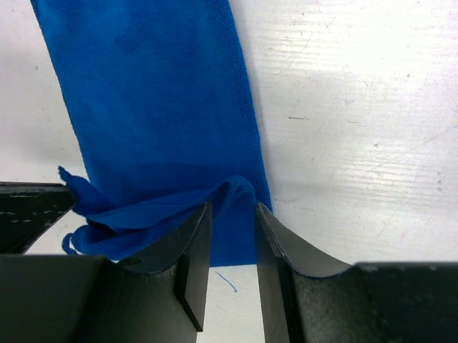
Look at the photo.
In the approach direction, what's the distance between the fingertips and the blue towel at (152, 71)? -> Something like 9.3 cm.
What side-to-side motion aligns the claw with the blue towel? -> About 5.4 cm left.
